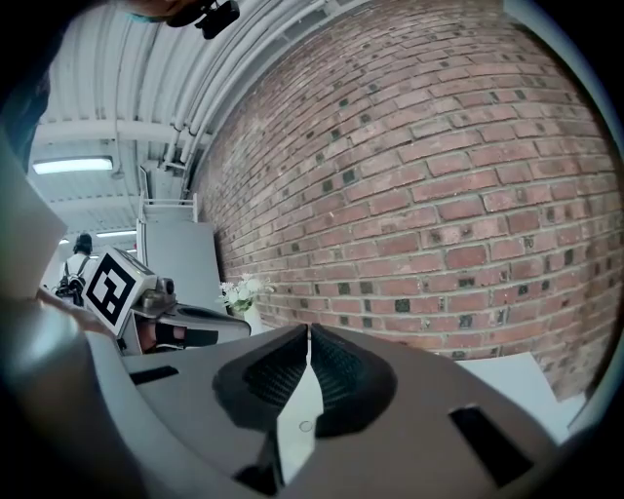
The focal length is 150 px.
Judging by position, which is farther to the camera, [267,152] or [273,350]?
[267,152]

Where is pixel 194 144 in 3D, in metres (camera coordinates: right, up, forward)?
(-1.211, 1.106, 1.086)

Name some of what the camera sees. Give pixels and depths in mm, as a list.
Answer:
- wall [439,176]: 276 mm
- flowers [244,289]: 515 mm

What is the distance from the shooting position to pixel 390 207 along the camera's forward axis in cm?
36.4

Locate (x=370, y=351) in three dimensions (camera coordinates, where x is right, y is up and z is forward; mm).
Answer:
(30, -51, 63)

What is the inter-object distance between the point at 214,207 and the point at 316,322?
1.235 meters

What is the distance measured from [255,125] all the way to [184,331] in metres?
1.052

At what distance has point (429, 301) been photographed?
318mm

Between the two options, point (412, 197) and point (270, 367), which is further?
point (412, 197)

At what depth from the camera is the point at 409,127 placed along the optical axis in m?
0.291

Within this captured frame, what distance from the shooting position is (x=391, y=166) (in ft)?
1.133

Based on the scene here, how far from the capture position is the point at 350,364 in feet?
0.201

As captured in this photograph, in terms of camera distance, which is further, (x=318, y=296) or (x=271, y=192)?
(x=271, y=192)

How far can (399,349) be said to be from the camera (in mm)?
62

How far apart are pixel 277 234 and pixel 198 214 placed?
1.583 metres

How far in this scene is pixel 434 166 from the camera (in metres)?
0.278

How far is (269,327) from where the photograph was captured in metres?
0.770

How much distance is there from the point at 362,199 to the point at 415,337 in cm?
43.8
